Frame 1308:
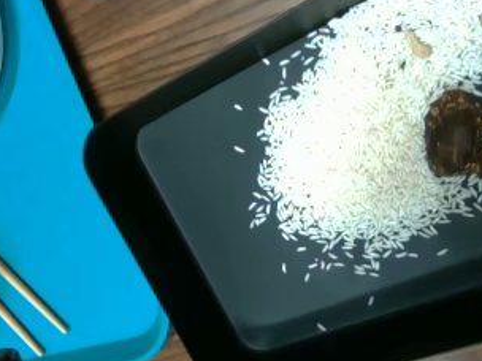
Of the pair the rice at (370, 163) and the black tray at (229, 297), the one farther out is the black tray.
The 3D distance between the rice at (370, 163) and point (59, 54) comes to 19.4 cm.
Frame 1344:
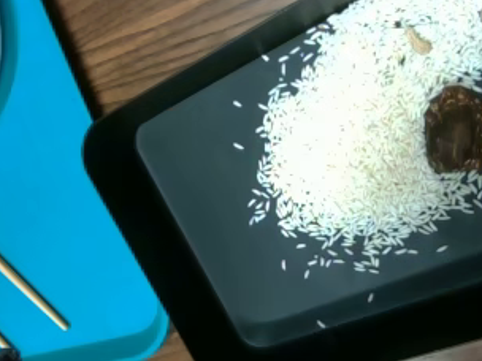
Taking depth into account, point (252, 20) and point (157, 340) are 21.7 cm apart.
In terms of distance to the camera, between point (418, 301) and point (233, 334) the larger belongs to point (233, 334).
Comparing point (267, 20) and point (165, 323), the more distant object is point (165, 323).
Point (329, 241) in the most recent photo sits 30.0 cm from the camera.
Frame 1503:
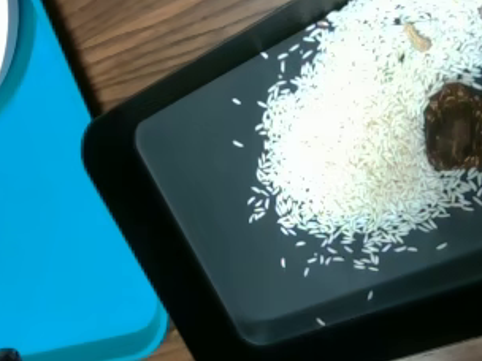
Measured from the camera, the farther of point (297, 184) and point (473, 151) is point (297, 184).
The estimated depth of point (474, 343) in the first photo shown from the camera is 25.4 cm.
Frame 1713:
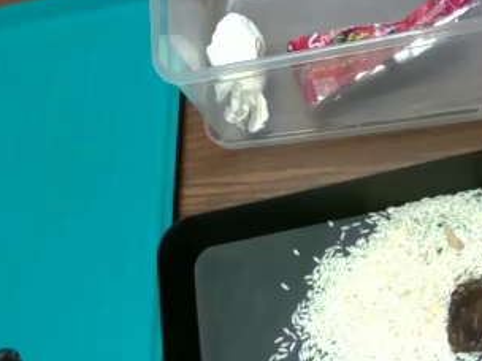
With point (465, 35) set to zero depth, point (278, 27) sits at 15.0 cm.
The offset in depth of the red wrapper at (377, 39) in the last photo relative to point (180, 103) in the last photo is -15.0 cm.
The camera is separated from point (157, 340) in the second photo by 35.0 cm.
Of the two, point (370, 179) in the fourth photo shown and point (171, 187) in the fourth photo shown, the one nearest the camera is point (370, 179) in the fourth photo shown.
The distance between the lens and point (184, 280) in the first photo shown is 32.3 cm.
